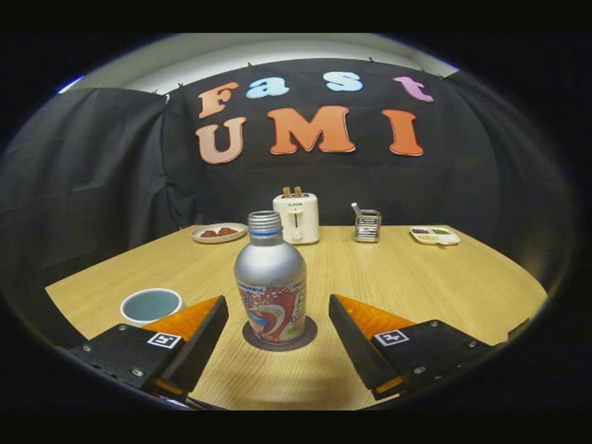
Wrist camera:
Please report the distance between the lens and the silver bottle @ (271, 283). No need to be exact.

About 0.17 m

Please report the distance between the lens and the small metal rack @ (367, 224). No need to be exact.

About 0.58 m

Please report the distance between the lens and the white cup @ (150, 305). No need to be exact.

About 0.19 m

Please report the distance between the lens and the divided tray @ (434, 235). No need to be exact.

About 0.50 m

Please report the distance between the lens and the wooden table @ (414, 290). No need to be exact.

About 0.28 m

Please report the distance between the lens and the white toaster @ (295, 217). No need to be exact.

About 0.62 m

